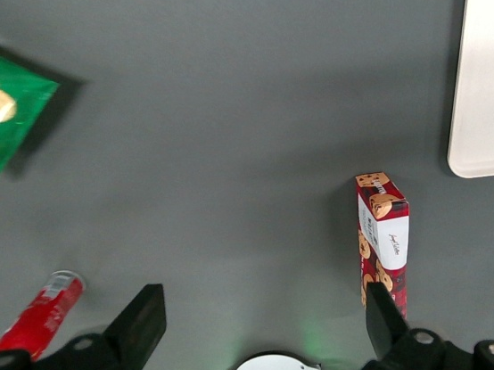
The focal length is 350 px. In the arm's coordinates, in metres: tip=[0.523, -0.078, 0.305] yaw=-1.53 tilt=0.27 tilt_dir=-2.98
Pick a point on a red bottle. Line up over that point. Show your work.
Red bottle: pixel (39, 313)
Going straight down, the gripper lands at: (268, 115)
Offset right in the image ≈ -0.297 m
Offset up in the image ≈ -0.228 m
Image right, in the arm's axes = (cos(yaw), sin(yaw)) = (cos(-1.53), sin(-1.53)) = (0.041, -0.999)
Image up, in the arm's axes = (-sin(yaw), cos(yaw)) = (0.999, 0.041)
Move = offset right * image right + offset up * image up = -0.297 * (0.041, -0.999) + (-0.228) * (0.999, 0.041) = (-0.240, 0.287) m
Target = tip + move = (0.523, -0.078) + (-0.240, 0.287) = (0.283, 0.209) m
Length of the move = sqrt((-0.240)^2 + 0.287^2) = 0.374 m
Already lined up (within 0.02 m)? 0.374 >= 0.02, so no
